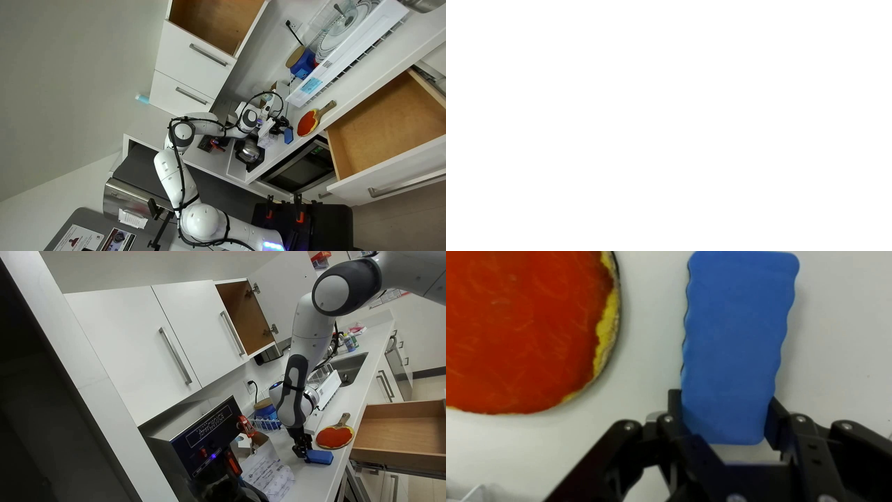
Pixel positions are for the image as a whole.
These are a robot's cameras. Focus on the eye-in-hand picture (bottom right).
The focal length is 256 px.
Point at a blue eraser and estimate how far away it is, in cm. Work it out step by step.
Pixel: (735, 344)
Edges: (684, 343), (780, 350)
Size in the image = √((780 - 684)² + (350 - 343)²) = 96 px
Actual size ≈ 5.2 cm
Distance from the camera = focal length · actual size / size in the image = 256 · 5.2 / 96 = 13.9 cm
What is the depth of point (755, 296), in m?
0.129
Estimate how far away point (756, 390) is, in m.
0.145
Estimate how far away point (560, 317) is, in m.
0.140
